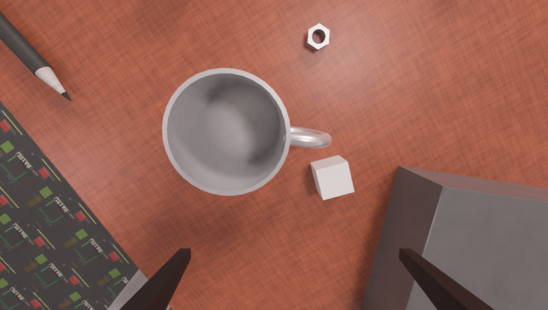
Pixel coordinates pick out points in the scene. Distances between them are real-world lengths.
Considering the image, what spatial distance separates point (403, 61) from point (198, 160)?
0.705 feet

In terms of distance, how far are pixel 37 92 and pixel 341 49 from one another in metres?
0.30

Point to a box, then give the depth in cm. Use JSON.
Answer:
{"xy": [463, 241], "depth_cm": 20.4}

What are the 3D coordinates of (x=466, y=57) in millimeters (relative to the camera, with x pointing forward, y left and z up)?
(243, -189, 95)

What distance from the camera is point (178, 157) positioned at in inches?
6.62

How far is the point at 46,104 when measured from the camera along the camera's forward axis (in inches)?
9.54

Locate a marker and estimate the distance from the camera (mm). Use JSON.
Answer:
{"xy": [28, 55], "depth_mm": 220}

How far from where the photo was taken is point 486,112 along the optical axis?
0.833 ft

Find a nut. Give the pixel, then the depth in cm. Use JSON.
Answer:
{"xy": [321, 31], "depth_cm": 22.9}

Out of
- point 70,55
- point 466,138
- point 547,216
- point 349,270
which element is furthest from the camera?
point 349,270

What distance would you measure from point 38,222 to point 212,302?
4.118 feet

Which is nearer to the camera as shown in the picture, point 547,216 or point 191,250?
point 547,216

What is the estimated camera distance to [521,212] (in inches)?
7.88

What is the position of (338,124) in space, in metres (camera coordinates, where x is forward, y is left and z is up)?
(0.253, -0.066, 0.031)

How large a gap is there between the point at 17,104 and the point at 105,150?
0.298 feet

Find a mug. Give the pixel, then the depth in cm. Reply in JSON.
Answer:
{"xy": [231, 132], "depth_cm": 24.8}

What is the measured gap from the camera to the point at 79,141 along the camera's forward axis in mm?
250

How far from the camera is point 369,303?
27.9 centimetres

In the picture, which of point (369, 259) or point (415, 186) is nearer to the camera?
point (415, 186)

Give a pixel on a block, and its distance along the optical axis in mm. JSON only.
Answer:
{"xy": [332, 177], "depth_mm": 232}

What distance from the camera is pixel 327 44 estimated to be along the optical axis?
23.8 centimetres

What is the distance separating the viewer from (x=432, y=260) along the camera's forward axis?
0.679 feet
